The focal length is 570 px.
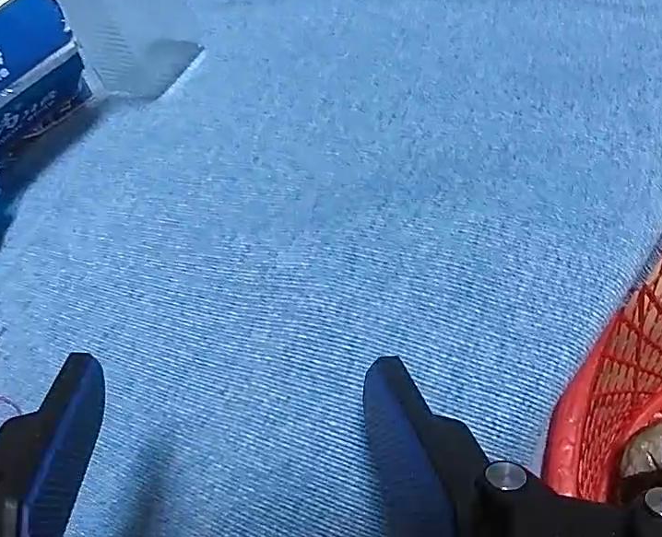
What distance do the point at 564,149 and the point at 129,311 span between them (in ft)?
0.54

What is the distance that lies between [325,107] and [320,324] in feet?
0.32

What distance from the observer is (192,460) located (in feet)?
0.52

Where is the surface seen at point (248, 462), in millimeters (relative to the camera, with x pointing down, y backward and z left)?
(55, -153, 22)

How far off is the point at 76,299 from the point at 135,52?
124 mm

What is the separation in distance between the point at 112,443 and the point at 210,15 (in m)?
0.25

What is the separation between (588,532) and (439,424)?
3.5 centimetres

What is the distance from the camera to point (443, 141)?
0.20 m

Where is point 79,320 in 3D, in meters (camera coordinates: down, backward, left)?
(0.021, -0.202, 0.095)

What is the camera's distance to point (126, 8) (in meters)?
0.23

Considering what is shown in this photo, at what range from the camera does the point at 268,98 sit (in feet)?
0.79

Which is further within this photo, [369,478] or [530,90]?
[530,90]

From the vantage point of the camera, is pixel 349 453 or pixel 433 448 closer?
pixel 433 448

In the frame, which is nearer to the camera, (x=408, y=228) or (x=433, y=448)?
(x=433, y=448)

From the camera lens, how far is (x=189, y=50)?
274 millimetres

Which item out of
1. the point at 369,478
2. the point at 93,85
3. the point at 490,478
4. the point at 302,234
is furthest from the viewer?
the point at 93,85

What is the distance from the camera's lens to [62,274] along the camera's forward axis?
0.721ft

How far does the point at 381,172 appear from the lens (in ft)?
0.65

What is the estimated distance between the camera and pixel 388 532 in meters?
0.13

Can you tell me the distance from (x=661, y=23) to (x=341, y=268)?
6.81 inches

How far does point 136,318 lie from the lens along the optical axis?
0.640 ft

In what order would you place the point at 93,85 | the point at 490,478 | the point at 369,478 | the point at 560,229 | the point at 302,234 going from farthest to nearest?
the point at 93,85, the point at 302,234, the point at 560,229, the point at 369,478, the point at 490,478

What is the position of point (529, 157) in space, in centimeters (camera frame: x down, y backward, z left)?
(-3.6, -18.1, -6.8)
